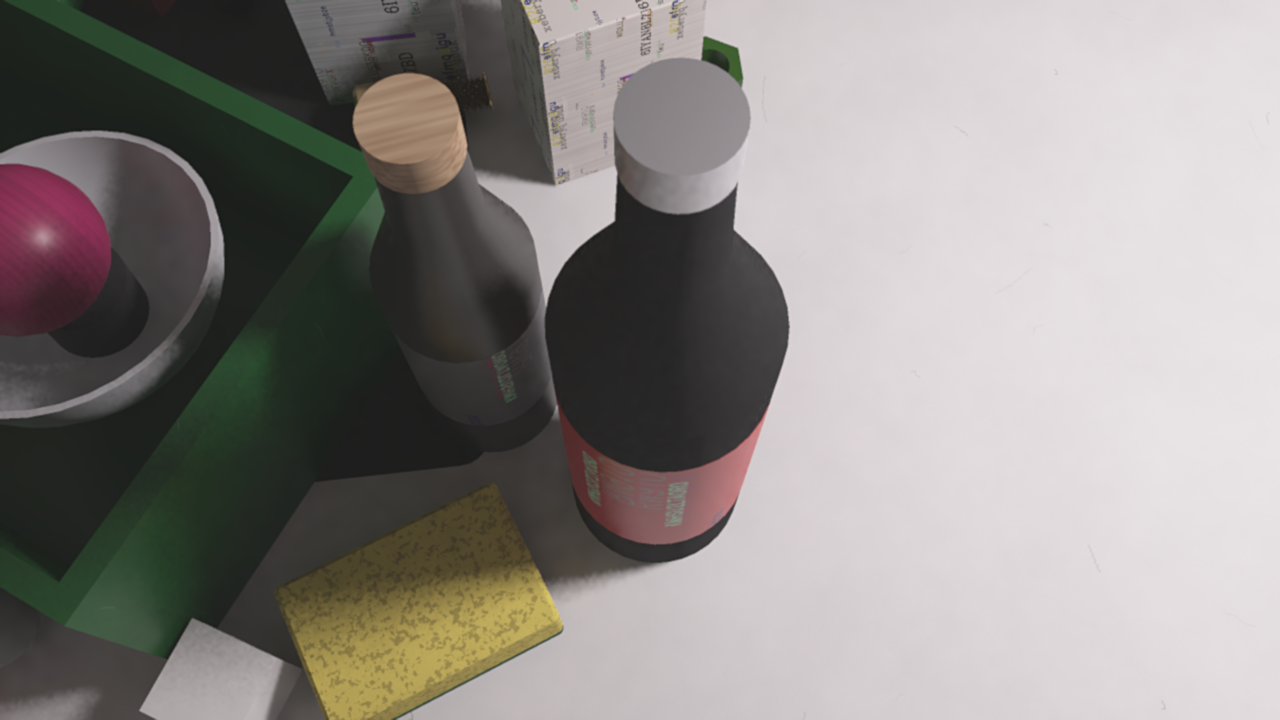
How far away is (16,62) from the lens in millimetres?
547

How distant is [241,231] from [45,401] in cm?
13.1

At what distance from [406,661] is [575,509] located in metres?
0.10

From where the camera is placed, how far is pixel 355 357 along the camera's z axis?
1.662 feet

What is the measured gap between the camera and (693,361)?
1.064ft

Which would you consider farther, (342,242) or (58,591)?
(342,242)

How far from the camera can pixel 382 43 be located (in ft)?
1.84

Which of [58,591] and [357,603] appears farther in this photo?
[357,603]

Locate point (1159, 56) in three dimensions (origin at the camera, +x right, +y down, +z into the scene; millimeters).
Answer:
(276, -161, 620)

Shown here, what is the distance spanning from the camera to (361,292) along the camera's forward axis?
1.577 ft

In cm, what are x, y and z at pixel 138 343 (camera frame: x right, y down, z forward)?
(-21.5, -0.7, 50.0)

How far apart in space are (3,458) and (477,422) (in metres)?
0.22

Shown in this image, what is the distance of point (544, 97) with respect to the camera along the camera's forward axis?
518 mm

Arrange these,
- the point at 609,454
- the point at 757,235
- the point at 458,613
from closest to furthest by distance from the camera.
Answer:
the point at 609,454 < the point at 458,613 < the point at 757,235

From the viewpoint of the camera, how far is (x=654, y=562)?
0.52 m

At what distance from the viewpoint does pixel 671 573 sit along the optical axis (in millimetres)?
519

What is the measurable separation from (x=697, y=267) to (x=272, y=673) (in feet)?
0.93
